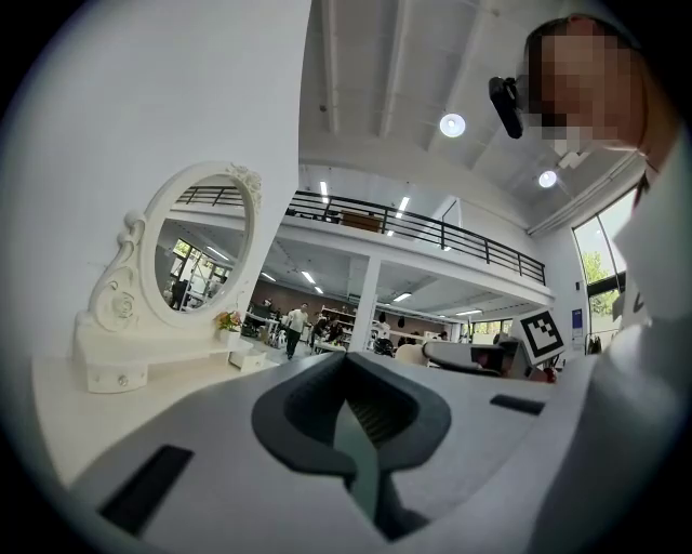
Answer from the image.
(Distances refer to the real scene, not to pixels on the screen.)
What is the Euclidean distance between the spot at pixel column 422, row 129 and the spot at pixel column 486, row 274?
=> Approximately 12.9 feet
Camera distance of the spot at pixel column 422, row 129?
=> Approximately 10.4 feet
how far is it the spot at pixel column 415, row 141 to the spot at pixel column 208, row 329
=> Approximately 18.1 feet
